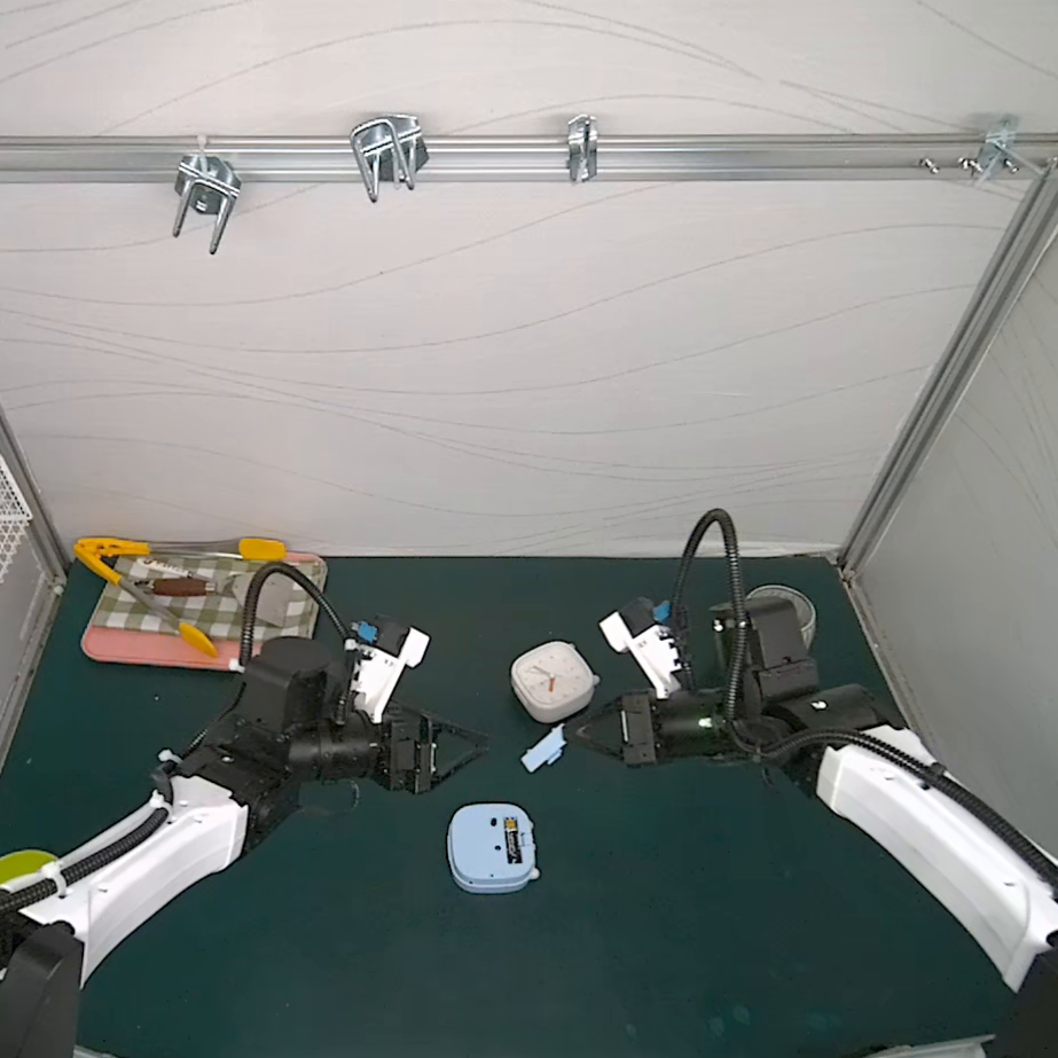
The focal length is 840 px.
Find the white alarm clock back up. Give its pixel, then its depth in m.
(555, 679), 1.063 m
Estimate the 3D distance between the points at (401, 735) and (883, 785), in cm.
36.3
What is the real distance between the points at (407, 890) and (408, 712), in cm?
22.5
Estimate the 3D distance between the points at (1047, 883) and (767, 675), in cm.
22.7
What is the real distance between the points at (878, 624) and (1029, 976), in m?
0.880
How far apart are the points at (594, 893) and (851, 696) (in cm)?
40.0
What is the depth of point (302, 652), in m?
0.687
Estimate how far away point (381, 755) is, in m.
0.731
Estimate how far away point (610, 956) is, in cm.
88.0
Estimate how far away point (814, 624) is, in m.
1.075
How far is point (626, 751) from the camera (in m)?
0.717
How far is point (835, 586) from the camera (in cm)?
123.5
